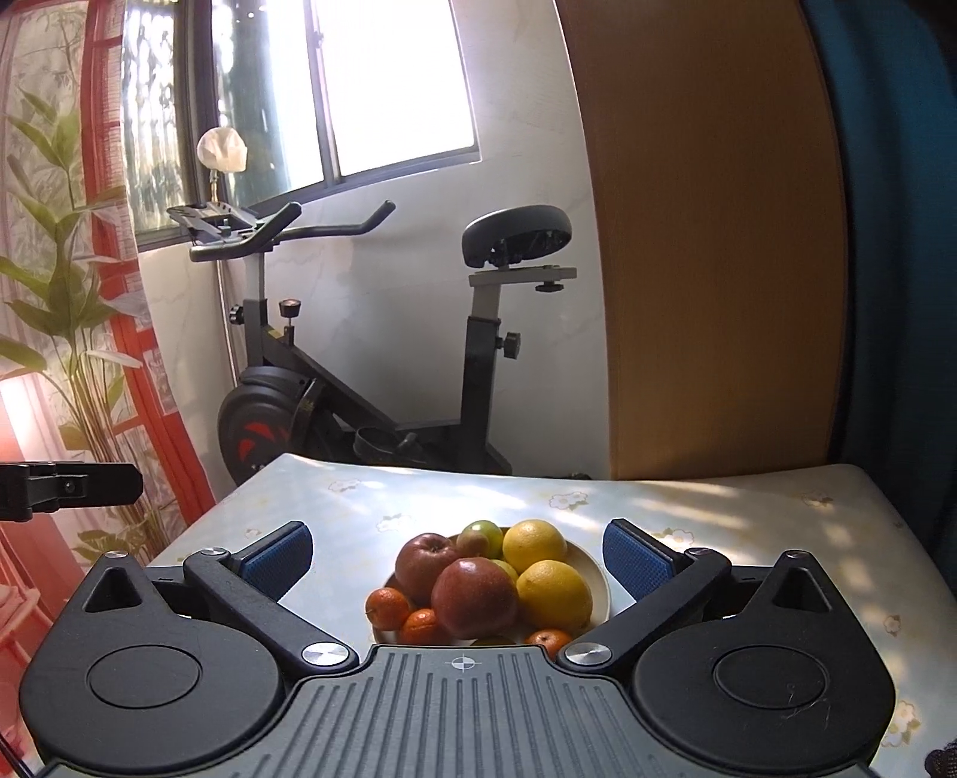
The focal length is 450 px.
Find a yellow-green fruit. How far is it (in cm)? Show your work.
Pixel: (533, 541)
Opposite edges: (502, 553), (561, 535)
Size in pixels = sqrt((561 - 502)**2 + (553 - 535)**2) = 62 px
Actual size ~ 5.2 cm
Distance = focal length * actual size / size in pixels = 450 * 5.2 / 62 = 37.7 cm
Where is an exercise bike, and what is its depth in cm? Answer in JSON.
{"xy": [287, 403], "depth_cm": 104.9}
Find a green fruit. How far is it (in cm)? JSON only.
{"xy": [486, 528], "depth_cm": 39.8}
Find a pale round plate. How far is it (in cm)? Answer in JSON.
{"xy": [523, 630], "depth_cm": 30.2}
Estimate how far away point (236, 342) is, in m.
1.332
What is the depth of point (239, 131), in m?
1.228
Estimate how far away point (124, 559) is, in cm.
7.1
